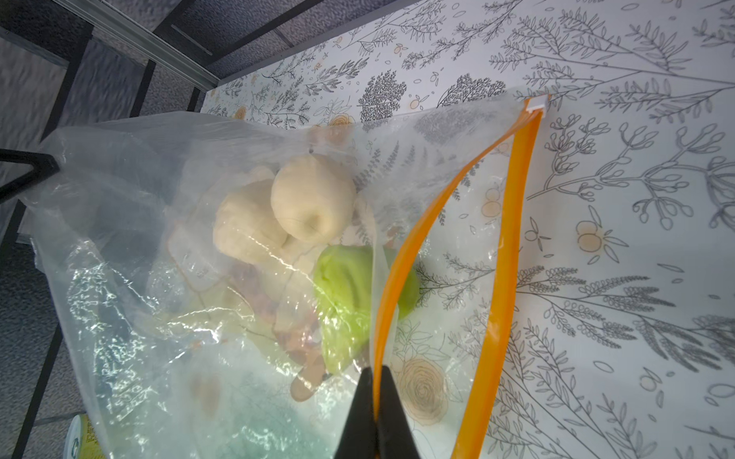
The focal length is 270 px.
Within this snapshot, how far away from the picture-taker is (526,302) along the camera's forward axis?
166mm

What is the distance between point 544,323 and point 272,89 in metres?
0.455

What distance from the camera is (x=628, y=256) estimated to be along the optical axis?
0.143 m

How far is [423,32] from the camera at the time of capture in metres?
0.267

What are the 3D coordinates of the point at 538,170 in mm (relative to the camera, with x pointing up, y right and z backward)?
(37, 116, -179)

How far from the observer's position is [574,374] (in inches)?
5.71

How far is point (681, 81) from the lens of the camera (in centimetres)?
14.6

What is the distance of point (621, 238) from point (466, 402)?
129 millimetres

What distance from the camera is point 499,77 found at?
0.210m

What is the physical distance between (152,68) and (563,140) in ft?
2.446

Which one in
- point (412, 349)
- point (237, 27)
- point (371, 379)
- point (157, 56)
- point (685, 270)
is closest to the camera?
point (371, 379)

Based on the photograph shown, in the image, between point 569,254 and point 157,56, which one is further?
point 157,56

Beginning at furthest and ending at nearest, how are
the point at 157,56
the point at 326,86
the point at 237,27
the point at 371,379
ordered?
the point at 157,56, the point at 237,27, the point at 326,86, the point at 371,379

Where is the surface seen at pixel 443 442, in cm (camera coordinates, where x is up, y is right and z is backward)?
(-13.1, 5.0, -17.4)

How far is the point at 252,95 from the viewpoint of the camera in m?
0.465

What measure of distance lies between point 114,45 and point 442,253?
0.714 m

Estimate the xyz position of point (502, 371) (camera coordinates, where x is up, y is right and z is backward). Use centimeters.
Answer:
(-8.2, 8.4, -16.5)

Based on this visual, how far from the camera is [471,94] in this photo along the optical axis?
8.70 inches

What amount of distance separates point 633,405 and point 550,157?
13.5cm

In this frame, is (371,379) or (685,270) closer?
(371,379)

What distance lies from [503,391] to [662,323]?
8.6 cm

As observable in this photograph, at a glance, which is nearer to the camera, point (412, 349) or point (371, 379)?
point (371, 379)

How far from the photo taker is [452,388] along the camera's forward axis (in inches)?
7.04
